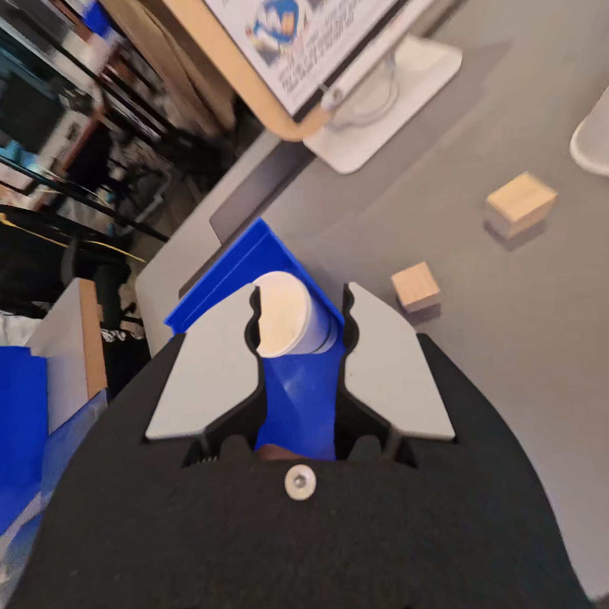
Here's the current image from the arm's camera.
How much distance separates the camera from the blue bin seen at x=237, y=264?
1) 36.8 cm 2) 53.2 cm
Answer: 1
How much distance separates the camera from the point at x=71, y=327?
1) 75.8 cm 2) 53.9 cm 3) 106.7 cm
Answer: 2
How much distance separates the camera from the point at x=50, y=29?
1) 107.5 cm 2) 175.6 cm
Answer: 1
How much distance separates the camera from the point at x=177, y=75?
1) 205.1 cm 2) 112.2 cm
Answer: 2
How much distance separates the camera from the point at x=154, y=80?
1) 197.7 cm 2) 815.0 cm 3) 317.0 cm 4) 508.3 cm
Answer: 3
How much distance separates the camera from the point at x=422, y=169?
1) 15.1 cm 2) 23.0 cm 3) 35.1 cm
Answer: 3
